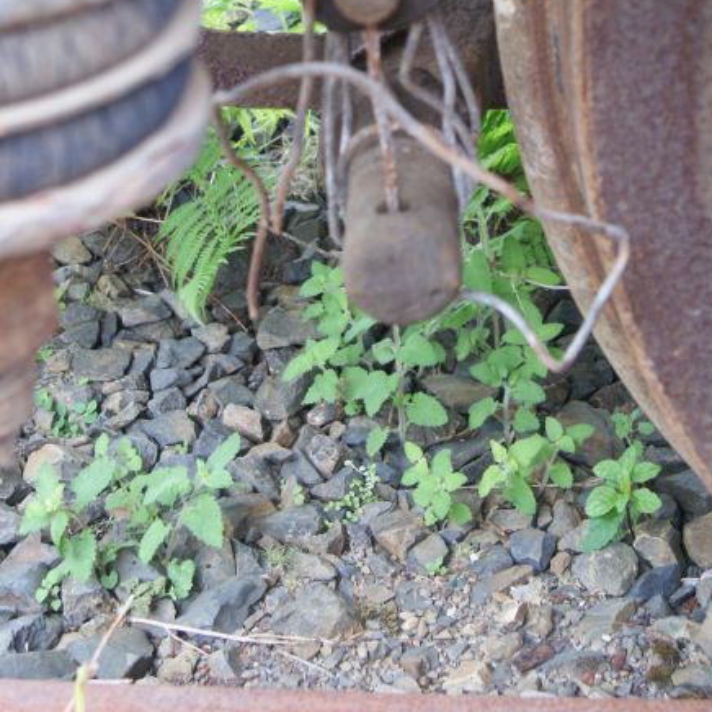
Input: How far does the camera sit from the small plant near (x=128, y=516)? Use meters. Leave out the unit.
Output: 1.718
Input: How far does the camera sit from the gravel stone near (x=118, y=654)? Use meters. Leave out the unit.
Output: 1.576
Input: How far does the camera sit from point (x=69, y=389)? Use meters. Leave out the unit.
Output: 1.901
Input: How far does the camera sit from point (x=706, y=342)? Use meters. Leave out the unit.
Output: 1.209
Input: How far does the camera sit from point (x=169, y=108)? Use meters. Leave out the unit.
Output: 1.091
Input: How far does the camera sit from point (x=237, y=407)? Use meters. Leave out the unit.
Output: 1.852
